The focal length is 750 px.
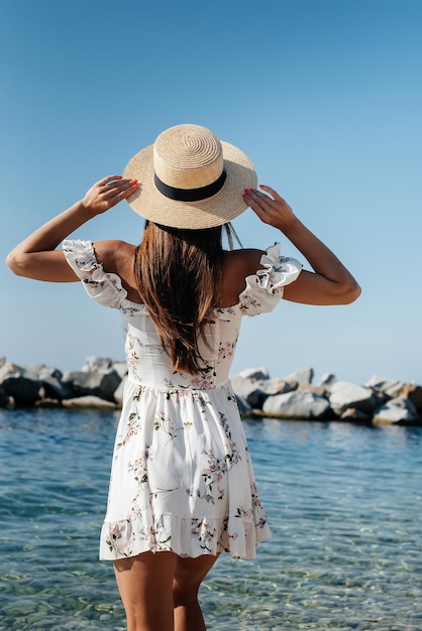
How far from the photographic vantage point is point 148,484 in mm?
2211

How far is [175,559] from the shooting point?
7.33 feet

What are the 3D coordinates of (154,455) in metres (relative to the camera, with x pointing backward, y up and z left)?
(-2.21, -0.41, 0.17)

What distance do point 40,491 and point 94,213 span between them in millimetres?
5109

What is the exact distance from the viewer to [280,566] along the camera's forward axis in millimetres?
4984

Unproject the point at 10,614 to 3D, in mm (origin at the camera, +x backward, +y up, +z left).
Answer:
(-3980, -1584, 1061)

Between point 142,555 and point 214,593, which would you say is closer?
point 142,555

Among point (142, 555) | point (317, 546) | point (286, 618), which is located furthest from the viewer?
point (317, 546)

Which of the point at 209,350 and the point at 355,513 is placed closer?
the point at 209,350

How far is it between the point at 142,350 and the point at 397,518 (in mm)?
5087

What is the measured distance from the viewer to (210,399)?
230 cm

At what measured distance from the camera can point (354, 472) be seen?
9281mm

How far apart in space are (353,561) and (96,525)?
2.00 m

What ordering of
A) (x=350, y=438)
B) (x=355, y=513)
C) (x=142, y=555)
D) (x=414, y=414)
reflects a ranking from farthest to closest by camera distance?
(x=414, y=414) > (x=350, y=438) > (x=355, y=513) > (x=142, y=555)

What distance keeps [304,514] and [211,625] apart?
277cm

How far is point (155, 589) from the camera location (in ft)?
7.12

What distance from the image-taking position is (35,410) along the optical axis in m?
13.3

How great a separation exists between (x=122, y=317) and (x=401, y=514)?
17.5ft

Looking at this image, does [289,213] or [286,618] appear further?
[286,618]

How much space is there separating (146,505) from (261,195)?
99 cm

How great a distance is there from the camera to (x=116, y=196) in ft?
7.50

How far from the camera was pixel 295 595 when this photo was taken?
4.43 m

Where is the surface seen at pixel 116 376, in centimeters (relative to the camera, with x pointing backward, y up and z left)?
(-1463, -119, 184)
